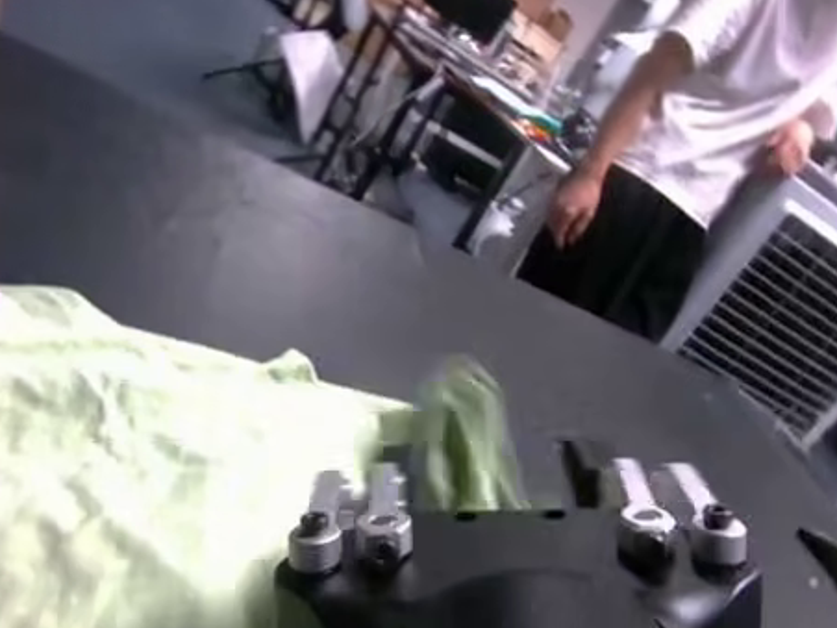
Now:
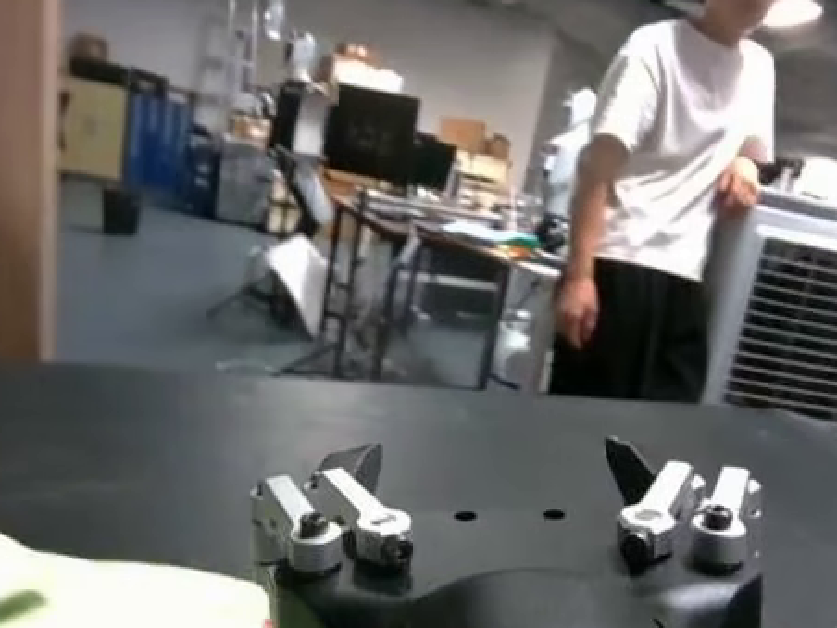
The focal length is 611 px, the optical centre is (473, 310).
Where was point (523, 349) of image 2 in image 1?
[505, 233]
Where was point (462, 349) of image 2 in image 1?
[446, 212]
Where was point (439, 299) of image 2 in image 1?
[442, 155]
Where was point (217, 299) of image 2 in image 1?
[218, 64]
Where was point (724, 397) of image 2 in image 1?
[680, 351]
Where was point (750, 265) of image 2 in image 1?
[760, 235]
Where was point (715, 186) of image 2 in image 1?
[764, 139]
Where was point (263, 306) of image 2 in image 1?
[264, 93]
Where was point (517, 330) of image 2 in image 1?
[506, 215]
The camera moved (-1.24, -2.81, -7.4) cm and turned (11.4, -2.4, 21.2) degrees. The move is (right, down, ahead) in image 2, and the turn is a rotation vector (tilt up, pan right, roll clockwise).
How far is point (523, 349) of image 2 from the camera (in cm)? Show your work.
In image 1: (505, 233)
Lens distortion: small
Without the rotation = (505, 233) rotated by (-11.4, 2.4, -21.2) degrees = (522, 341)
Parallax in y = 341 - 349 = -8 px, too small to triangulate
Depth by eye ≈ 300.9 cm
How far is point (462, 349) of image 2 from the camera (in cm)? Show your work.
In image 1: (446, 212)
Lens distortion: small
Without the rotation = (446, 212) rotated by (-11.4, 2.4, -21.2) degrees = (460, 343)
Parallax in y = 343 - 349 = -6 px, too small to triangulate
Depth by eye ≈ 362.5 cm
